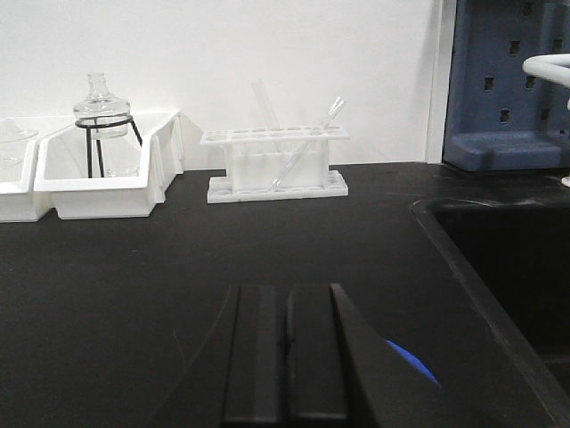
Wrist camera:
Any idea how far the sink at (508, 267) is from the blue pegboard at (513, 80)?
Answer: 12.8 inches.
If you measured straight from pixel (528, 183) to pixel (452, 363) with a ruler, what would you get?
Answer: 18.0 inches.
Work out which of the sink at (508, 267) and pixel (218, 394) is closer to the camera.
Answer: Pixel (218, 394).
